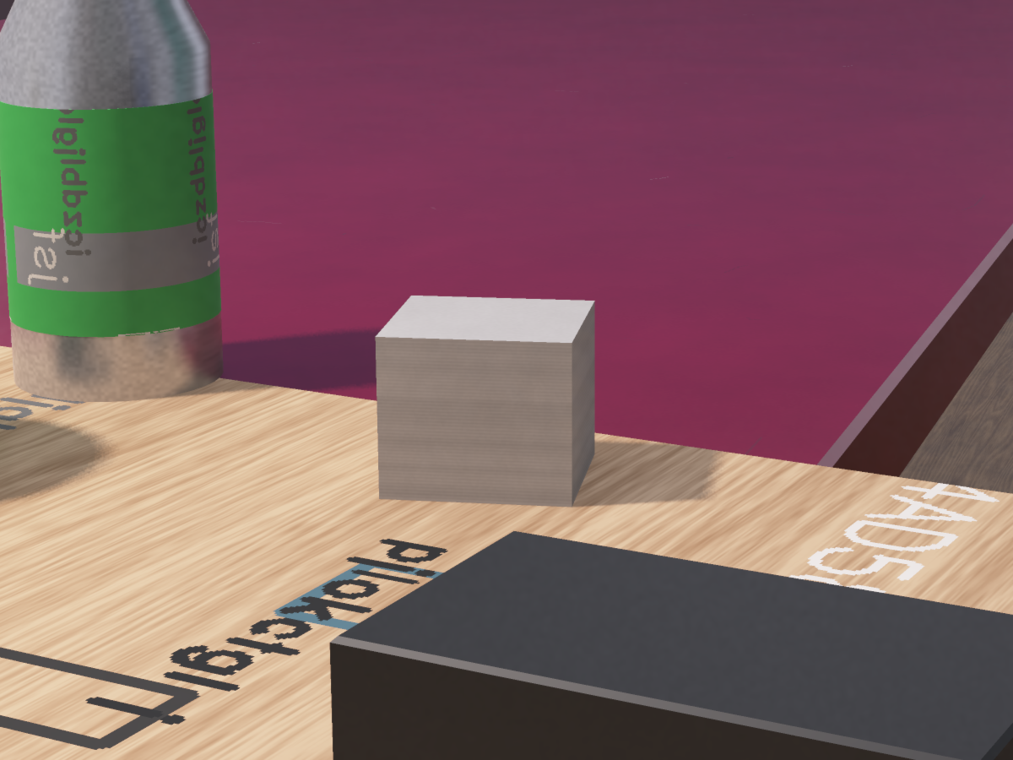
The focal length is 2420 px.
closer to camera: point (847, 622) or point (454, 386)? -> point (847, 622)
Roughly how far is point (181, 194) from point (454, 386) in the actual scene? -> about 11cm
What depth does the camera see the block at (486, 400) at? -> about 46cm
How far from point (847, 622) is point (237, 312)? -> about 33cm
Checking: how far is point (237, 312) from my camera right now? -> about 63cm
